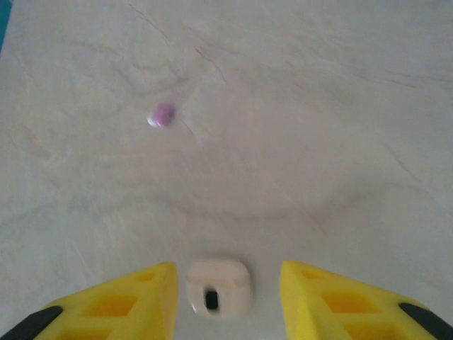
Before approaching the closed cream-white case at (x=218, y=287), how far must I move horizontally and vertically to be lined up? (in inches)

Left by 0.2 in, down by 3.8 in.

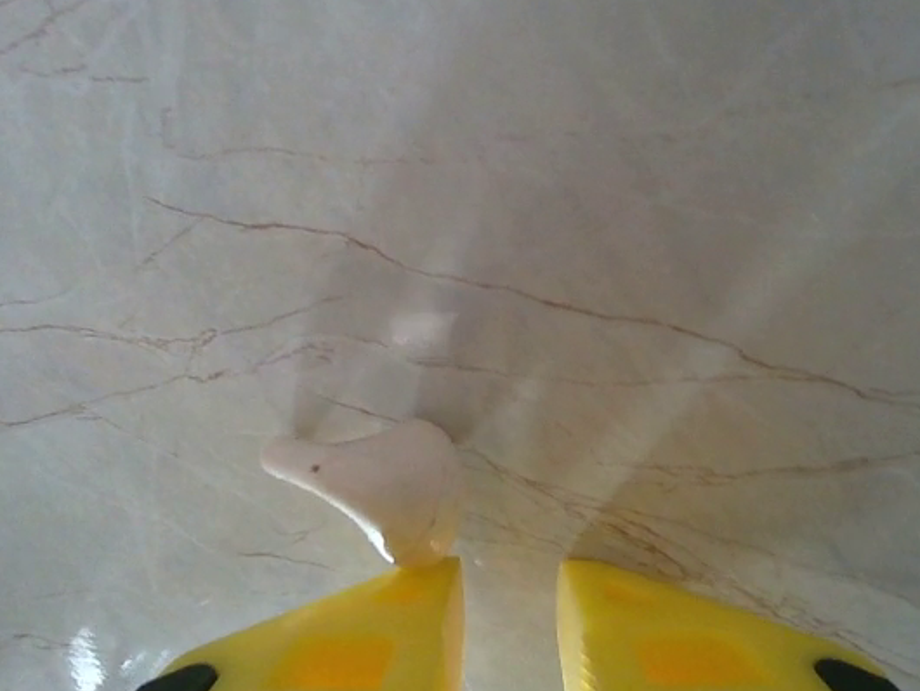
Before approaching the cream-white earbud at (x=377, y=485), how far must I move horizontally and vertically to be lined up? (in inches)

Left by 0.6 in, up by 0.7 in.

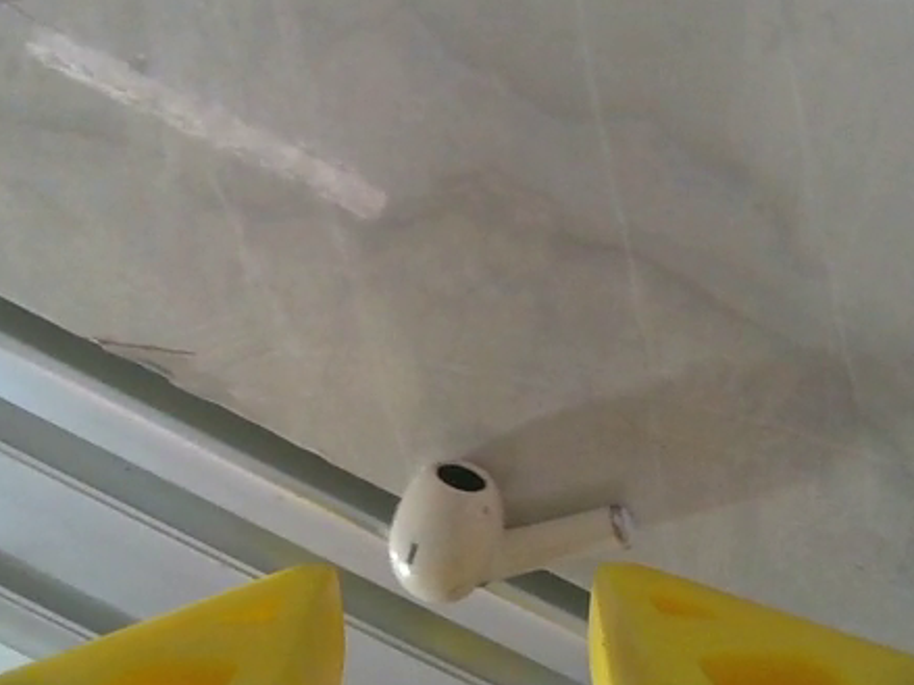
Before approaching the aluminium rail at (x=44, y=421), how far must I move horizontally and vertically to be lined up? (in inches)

Left by 2.5 in, up by 0.1 in.

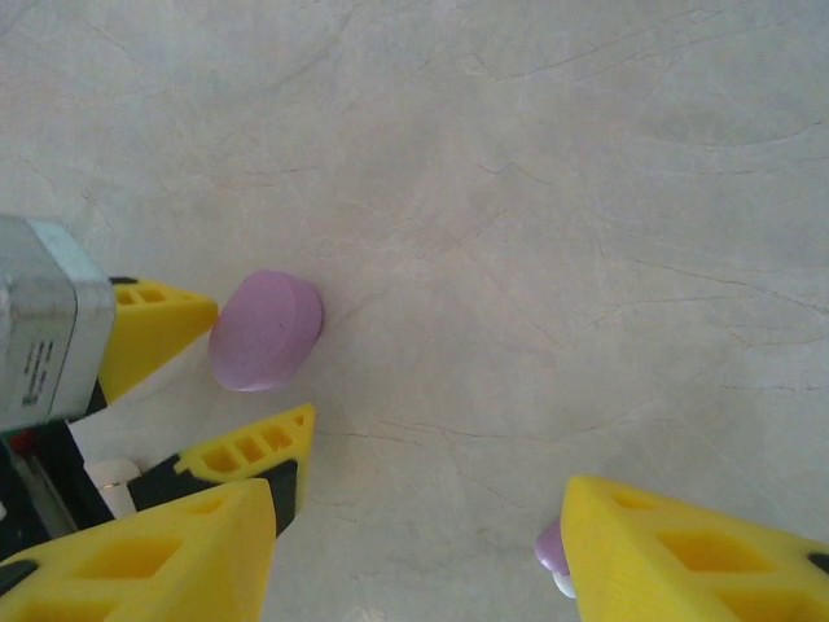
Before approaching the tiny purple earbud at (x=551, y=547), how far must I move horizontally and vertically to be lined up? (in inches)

Right by 1.8 in, down by 2.9 in.

